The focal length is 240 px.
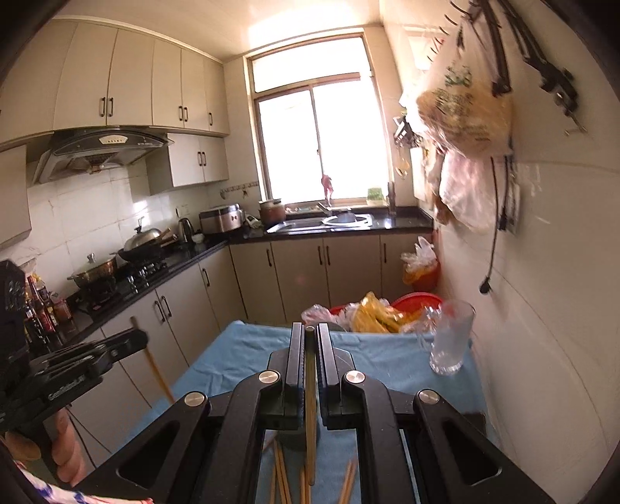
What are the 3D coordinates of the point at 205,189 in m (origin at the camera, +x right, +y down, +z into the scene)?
(-1.032, -0.812, 2.209)

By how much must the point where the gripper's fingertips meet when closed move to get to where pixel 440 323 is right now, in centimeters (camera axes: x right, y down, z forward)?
(28.3, 8.2, 30.8)

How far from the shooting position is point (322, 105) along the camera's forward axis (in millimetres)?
1749

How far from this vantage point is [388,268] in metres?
1.478

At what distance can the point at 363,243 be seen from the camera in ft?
4.804

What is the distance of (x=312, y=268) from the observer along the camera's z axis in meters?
1.629

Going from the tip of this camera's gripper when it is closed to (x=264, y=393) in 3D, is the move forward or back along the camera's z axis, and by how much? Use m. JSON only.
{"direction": "back", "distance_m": 0.059}

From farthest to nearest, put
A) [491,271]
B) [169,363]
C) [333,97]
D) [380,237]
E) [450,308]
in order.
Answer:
1. [333,97]
2. [380,237]
3. [169,363]
4. [491,271]
5. [450,308]

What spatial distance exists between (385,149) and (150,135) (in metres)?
1.706

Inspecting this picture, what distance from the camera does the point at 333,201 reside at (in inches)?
80.03

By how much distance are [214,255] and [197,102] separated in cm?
128.8

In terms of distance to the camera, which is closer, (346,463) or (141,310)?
(346,463)

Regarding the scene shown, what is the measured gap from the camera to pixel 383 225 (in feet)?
4.743

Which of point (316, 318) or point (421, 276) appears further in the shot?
point (421, 276)

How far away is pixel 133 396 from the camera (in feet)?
2.715

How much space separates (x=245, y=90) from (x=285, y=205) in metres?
1.248

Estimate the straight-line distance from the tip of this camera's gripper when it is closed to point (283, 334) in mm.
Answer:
565

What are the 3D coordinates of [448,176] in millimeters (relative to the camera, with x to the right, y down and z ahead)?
(396, -255, 543)

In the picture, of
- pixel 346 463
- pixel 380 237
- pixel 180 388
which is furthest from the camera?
pixel 380 237

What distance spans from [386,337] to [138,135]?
1.525 metres

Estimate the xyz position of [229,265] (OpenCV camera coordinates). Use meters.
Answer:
(-0.584, -0.016, 1.765)

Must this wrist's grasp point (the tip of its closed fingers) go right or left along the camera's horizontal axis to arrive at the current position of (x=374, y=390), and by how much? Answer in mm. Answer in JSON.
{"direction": "right", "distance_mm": 21}

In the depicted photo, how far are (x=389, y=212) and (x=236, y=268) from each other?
50.31 inches

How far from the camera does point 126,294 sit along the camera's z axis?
3.100 feet

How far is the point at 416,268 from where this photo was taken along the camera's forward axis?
1196mm

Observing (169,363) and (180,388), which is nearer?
(180,388)

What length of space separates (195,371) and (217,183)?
206.6cm
